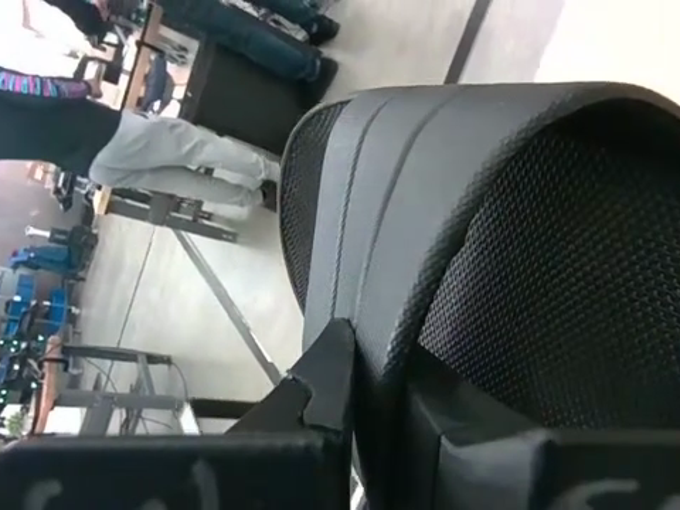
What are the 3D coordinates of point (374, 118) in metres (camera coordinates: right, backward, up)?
(0.008, -0.115, 0.034)

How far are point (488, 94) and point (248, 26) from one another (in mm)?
2392

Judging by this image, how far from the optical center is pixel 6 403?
2.792m

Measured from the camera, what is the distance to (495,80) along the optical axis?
1.557m

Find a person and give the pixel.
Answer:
[72,119]

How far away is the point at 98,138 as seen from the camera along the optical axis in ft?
5.982

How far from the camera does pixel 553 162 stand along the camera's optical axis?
11.9 centimetres

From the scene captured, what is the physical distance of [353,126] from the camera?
0.123 m

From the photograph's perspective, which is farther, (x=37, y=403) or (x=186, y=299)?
(x=186, y=299)

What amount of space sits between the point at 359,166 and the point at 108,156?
2040 mm

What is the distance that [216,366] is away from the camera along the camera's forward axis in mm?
2726

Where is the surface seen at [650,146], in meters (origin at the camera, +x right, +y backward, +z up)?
(0.067, -0.102, 0.023)

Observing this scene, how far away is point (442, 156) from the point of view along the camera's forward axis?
3.21 inches

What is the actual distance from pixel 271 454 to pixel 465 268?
11.5cm

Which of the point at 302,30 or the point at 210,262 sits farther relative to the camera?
the point at 210,262

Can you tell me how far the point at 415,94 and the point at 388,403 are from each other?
72mm

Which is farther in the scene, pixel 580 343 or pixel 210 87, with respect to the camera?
pixel 210 87

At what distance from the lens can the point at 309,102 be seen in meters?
2.493
